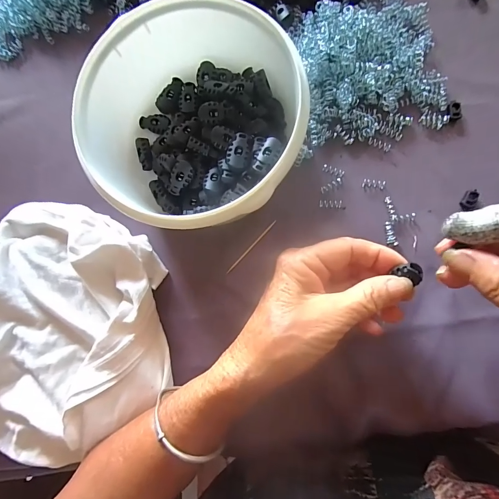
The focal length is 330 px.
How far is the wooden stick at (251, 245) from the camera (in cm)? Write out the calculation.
Opposite edges: (276, 220), (226, 273)
Real size ≈ 6.3 cm
Size in the image = sqrt((276 - 226)^2 + (273 - 220)^2) = 73 px
Distance = focal length * real size / size in the image = 330 * 6.3 / 73 = 28.5 cm
